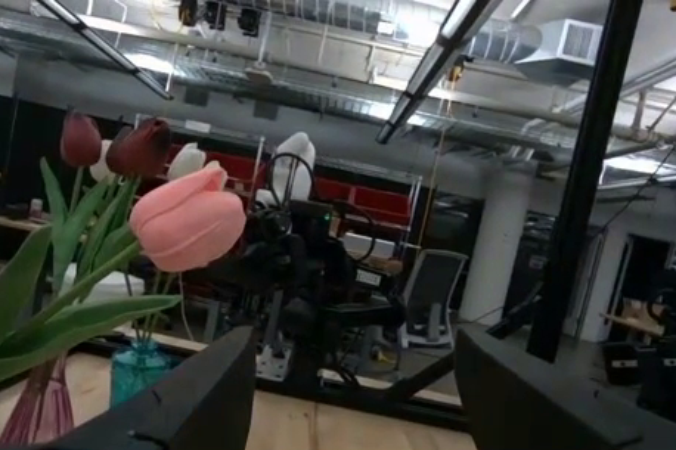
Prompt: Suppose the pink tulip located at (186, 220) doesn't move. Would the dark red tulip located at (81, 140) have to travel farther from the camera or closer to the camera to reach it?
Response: closer

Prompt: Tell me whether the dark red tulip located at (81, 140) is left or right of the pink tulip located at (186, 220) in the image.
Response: left

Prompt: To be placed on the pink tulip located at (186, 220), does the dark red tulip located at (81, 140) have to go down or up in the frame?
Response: down

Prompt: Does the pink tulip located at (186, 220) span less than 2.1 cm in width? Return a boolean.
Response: false

